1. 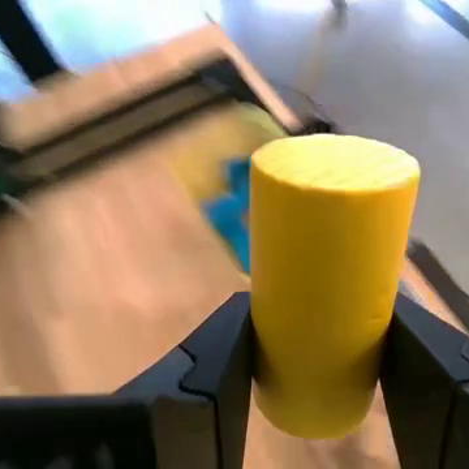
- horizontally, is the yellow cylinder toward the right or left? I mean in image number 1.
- Right
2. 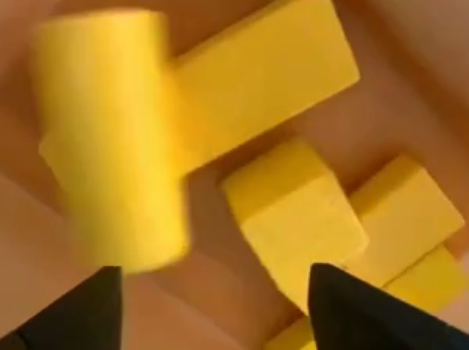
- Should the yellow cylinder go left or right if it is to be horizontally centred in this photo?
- Right
